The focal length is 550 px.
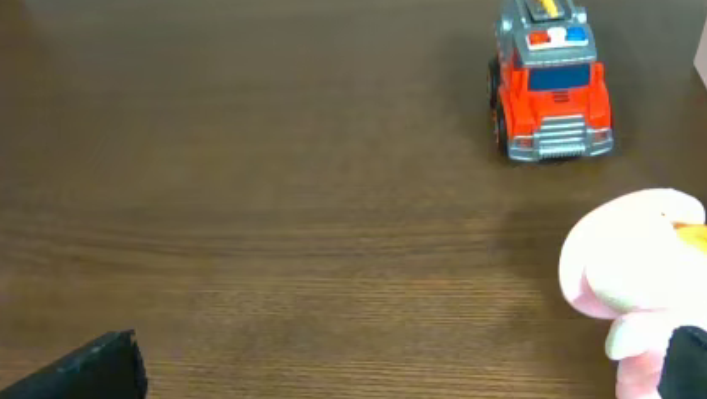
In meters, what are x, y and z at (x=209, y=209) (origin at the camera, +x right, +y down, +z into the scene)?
(-0.084, 0.005, 0.337)

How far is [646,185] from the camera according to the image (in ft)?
0.929

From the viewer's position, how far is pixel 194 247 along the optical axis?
0.318 meters

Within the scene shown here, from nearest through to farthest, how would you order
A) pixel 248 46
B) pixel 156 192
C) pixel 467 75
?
pixel 156 192 < pixel 467 75 < pixel 248 46

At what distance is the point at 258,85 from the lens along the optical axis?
420 millimetres

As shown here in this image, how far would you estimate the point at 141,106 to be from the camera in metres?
0.429

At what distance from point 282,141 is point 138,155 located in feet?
0.331

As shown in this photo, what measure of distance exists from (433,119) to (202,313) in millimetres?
179

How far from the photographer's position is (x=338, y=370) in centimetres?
24.9

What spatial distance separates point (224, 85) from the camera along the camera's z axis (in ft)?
1.406

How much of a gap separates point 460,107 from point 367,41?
4.66 inches

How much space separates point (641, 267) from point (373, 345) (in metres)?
0.120

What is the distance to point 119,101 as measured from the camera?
0.440m

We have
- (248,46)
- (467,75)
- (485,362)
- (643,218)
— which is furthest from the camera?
(248,46)

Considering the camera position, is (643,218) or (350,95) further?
(350,95)

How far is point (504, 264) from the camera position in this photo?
0.882 feet

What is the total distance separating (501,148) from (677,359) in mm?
240

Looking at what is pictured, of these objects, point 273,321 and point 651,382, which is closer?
point 651,382

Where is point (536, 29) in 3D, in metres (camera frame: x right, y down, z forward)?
(0.096, -0.089, 0.275)

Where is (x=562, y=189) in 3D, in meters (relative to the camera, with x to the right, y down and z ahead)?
(0.115, -0.006, 0.293)

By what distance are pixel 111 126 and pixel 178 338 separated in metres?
0.206

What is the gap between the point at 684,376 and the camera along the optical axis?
86 millimetres
